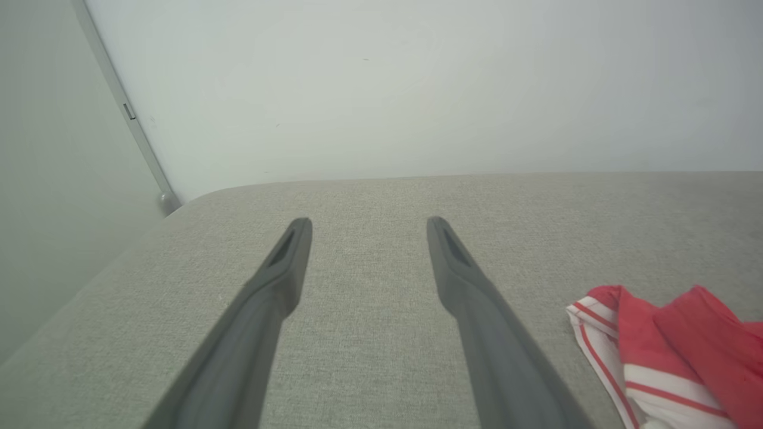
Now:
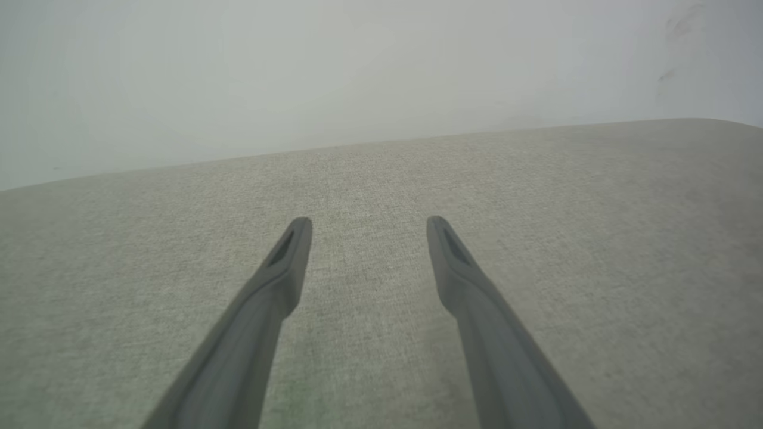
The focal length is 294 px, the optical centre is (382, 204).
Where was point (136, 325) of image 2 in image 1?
[399, 255]
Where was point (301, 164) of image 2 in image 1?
[453, 186]
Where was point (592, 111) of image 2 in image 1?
[704, 156]
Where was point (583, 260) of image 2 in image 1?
[649, 260]
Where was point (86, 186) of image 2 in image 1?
[323, 187]
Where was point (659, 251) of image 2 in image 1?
[705, 263]
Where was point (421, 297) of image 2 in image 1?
[544, 264]
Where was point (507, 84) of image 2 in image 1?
[616, 129]
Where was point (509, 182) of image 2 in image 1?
[606, 211]
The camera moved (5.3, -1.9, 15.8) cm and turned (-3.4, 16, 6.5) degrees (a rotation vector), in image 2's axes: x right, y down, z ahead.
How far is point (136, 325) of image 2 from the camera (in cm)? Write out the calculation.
Same point in image 1: (399, 255)
Lens distortion: too large to triangulate
Depth ≈ 12.9 cm
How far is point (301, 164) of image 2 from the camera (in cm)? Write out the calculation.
Same point in image 1: (453, 186)
Lens distortion: small
Without the rotation = (453, 186) rotated by (3.4, -16, -6.5) degrees = (366, 166)
Disparity in x = 366 − 301 = 65 px
Pixels from centre = 366 − 382 = -16 px
Depth = (focal length × move right − pixels from centre × move ahead) / disparity = (294 × 5.3 − (-16) × 15.8) / 65 = (1558.2 − (-252.8)) / 65 = 1811 / 65 = 27.9 cm
